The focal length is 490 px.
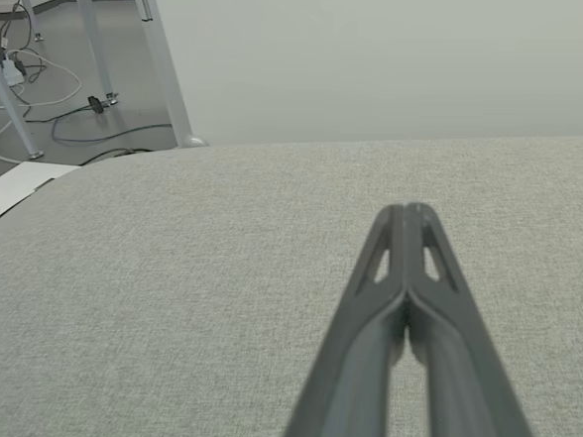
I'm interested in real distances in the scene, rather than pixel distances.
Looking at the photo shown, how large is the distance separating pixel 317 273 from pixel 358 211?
0.068 meters

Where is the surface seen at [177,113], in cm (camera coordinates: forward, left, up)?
(77.7, 17.1, 16.4)

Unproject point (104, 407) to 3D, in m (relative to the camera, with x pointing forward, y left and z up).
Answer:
(0.269, 0.092, -0.095)

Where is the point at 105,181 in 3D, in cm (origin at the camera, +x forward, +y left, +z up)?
(48.2, 16.8, 3.5)

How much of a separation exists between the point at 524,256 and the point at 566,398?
0.099 m

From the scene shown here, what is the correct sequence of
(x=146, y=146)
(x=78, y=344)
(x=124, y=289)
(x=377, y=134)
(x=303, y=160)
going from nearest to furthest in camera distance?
(x=78, y=344), (x=124, y=289), (x=303, y=160), (x=377, y=134), (x=146, y=146)

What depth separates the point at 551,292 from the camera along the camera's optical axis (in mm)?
262

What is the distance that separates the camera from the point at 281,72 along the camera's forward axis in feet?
2.261

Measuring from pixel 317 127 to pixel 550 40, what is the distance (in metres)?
0.350

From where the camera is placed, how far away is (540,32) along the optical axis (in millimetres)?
558

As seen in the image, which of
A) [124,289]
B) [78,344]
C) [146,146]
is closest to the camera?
[78,344]

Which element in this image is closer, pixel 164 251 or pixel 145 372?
pixel 145 372

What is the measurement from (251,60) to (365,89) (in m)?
0.165

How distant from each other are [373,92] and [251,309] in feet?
1.509

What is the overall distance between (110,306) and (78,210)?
0.143 m

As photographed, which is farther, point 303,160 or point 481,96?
point 481,96

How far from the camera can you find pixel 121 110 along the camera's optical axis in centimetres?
163.9

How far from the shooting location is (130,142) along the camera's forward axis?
1.430 m

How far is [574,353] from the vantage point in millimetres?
230

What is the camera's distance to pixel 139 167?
0.491 metres

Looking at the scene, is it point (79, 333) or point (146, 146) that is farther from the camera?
point (146, 146)

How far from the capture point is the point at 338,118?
0.709 metres

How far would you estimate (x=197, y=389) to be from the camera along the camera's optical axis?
10.42 inches
